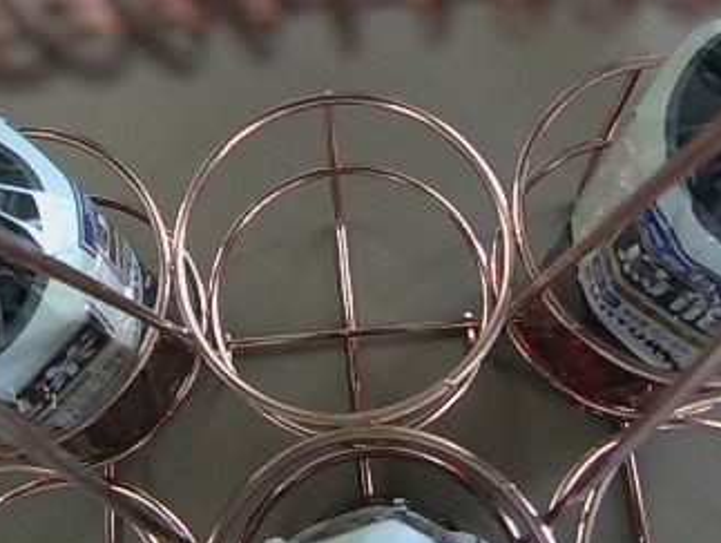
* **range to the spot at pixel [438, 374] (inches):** 14.6
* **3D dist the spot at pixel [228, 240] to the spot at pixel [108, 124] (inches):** 4.1
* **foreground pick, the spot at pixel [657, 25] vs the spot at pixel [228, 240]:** spot at pixel [228, 240]
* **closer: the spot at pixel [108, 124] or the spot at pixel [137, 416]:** spot at pixel [137, 416]
